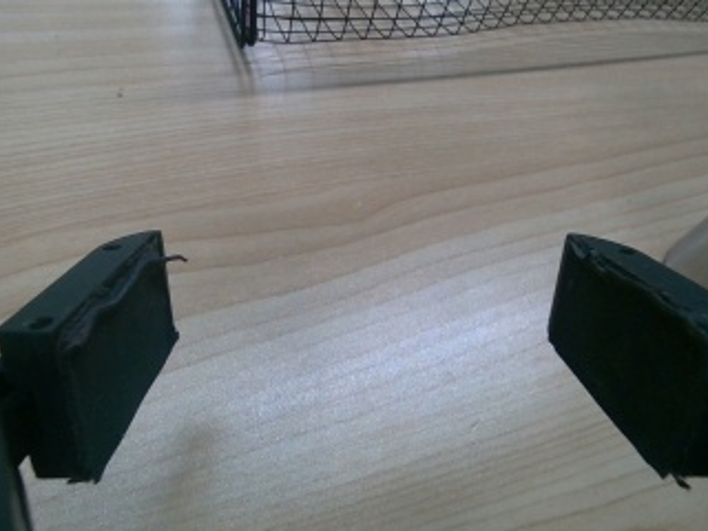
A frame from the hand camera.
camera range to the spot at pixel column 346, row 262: 16.8 centimeters
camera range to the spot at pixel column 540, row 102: 23.8 centimeters
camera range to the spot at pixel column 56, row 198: 16.3 centimeters
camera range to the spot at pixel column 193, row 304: 15.0 centimeters
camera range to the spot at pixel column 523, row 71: 25.0 centimeters
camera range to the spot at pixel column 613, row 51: 27.6 centimeters
